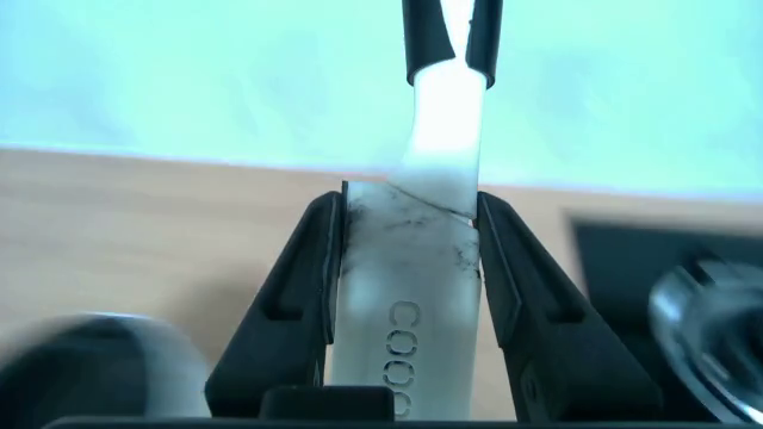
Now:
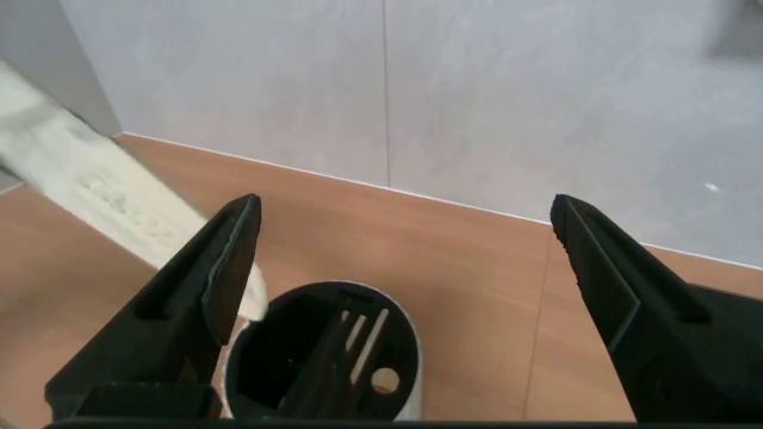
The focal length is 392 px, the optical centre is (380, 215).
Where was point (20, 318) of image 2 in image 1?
out of view
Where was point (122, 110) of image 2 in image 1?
out of view
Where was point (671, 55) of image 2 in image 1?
out of view
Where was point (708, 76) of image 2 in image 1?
out of view
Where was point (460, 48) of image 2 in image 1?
out of view
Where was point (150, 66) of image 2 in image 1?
out of view
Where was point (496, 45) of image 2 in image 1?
out of view
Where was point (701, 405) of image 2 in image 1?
on the gripper
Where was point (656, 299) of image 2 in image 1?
on the gripper
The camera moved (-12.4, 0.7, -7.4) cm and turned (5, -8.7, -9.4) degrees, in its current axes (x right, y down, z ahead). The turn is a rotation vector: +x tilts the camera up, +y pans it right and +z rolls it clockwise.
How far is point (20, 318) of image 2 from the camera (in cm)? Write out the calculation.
In image 1: out of view, so can't triangulate
Depth by eye: about 62.2 cm
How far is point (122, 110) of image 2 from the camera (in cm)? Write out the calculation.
In image 1: out of view, so can't triangulate
Depth by eye: about 101.7 cm
